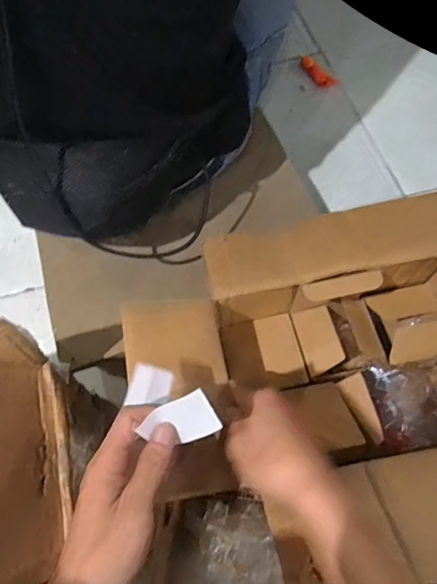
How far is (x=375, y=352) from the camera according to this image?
0.506 metres

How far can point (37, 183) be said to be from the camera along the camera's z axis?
446 mm

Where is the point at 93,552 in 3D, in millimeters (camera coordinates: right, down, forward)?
(-76, 157, 254)

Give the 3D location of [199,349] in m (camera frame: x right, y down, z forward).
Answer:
(-0.020, 0.060, 0.437)

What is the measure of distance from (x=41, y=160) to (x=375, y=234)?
39.0 cm

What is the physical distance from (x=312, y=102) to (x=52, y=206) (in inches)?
22.69

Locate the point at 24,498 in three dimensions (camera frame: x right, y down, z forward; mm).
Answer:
(-171, 182, 371)

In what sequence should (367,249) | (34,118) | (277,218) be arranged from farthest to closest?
(277,218)
(367,249)
(34,118)

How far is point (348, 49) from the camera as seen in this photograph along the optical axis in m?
0.902

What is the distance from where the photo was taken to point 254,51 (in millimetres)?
568

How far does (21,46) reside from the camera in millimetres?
361

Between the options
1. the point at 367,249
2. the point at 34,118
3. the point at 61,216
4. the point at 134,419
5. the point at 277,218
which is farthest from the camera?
the point at 277,218

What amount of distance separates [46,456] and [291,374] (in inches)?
11.00

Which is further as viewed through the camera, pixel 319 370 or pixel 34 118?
pixel 319 370

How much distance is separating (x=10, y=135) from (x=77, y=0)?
14.1 cm

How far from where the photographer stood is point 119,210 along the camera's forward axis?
18.60 inches

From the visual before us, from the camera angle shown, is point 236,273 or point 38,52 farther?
point 236,273

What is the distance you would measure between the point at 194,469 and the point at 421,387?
30.5cm

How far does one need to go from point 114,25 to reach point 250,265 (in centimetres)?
28.0

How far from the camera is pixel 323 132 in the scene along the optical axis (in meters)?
0.779

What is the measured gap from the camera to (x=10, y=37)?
351 millimetres

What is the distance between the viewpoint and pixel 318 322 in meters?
0.537
